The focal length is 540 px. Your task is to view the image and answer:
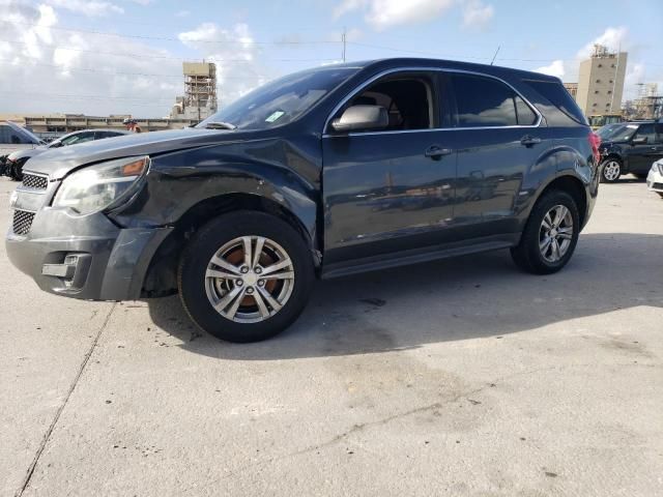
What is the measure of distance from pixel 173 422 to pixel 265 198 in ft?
4.94

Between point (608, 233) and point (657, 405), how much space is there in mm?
5301

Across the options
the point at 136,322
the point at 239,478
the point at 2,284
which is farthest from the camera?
the point at 2,284

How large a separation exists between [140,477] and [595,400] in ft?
7.46

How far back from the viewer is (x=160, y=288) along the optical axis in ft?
11.1

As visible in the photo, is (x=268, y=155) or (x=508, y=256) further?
(x=508, y=256)

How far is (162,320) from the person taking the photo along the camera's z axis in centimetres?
400

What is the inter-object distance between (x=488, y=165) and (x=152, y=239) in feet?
9.06

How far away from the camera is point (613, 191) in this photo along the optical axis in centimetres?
1329

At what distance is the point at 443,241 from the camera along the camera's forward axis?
4.42 m

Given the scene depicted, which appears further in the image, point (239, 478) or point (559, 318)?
point (559, 318)

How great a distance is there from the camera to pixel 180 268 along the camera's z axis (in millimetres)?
3330

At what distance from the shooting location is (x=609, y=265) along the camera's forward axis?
5750 millimetres

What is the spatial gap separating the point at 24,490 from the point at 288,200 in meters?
2.12

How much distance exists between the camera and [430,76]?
14.1ft

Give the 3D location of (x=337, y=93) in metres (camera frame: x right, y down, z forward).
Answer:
(0.04, -1.10, 3.85)

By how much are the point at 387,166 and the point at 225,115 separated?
1452 millimetres

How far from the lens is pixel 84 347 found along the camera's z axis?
11.6 feet

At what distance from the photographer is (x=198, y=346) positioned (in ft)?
11.6

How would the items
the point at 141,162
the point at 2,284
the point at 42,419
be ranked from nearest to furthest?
1. the point at 42,419
2. the point at 141,162
3. the point at 2,284

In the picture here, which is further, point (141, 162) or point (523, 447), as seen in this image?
point (141, 162)

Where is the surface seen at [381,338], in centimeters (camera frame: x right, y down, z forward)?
(34, 61, 371)

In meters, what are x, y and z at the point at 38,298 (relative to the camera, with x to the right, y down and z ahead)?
(-2.42, 0.41, 4.48)
